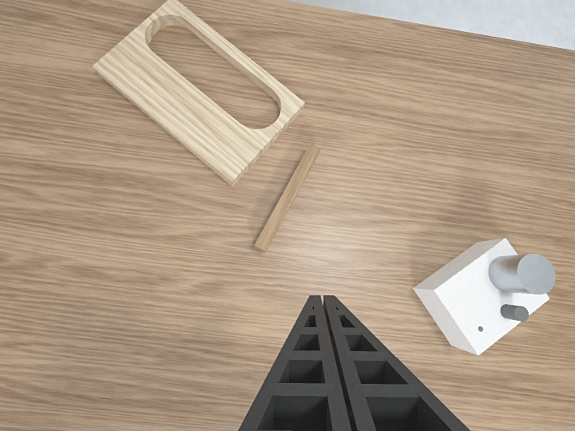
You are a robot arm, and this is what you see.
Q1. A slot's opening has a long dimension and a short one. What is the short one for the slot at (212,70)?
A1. 4.5 centimetres

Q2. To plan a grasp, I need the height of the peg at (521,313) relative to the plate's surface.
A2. 1.4 centimetres

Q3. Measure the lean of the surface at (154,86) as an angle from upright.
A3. 90°

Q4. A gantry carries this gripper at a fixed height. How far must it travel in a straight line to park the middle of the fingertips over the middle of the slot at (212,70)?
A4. 20.9 centimetres

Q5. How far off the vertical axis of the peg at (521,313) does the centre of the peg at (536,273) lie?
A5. 2.9 centimetres

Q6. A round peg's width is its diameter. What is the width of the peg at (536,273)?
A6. 2.9 centimetres

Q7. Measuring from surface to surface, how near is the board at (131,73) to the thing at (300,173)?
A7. 3.0 centimetres

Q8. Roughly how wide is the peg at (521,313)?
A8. 1.1 centimetres

